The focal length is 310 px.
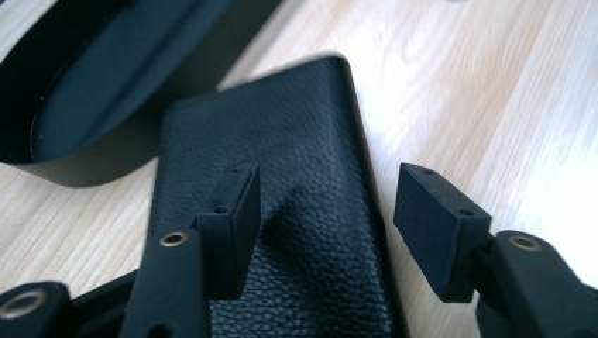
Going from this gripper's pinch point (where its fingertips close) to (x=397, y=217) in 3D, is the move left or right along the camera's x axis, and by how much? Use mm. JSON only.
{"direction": "right", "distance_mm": 21}

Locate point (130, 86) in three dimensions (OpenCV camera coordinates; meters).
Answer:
(-0.115, -0.056, 0.206)

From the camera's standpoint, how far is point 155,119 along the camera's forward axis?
0.15 meters

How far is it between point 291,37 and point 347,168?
0.11m

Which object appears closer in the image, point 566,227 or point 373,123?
point 566,227

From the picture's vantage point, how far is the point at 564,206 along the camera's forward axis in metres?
0.10

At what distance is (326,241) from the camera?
0.299 feet

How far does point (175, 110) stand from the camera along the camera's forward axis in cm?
15.2

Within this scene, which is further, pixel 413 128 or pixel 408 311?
pixel 413 128

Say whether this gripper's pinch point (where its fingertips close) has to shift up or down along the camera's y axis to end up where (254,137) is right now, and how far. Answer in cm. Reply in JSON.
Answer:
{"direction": "up", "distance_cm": 2.0}

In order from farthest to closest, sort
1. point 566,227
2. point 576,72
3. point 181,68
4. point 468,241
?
point 181,68
point 576,72
point 566,227
point 468,241

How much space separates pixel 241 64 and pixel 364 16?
75mm

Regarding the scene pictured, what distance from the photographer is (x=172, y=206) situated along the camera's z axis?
0.12 metres

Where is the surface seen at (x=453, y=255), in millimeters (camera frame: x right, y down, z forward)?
(34, 19, 68)

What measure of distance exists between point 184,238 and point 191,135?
0.08m

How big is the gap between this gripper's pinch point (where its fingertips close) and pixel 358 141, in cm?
2.3

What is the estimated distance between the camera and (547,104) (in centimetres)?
12.0

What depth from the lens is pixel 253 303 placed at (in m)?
0.09

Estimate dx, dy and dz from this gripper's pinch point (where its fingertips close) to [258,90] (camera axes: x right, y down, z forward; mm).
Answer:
(-27, -41, 17)

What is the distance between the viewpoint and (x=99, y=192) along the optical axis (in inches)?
6.77

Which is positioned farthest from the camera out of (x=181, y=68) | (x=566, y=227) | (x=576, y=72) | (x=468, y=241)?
(x=181, y=68)

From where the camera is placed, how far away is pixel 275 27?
188 millimetres

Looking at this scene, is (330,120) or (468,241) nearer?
(468,241)

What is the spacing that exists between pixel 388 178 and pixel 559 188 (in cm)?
5.8

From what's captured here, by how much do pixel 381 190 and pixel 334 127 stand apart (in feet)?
0.11

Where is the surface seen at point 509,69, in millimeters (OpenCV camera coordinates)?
(91, -43, 131)

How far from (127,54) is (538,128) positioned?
0.833 feet
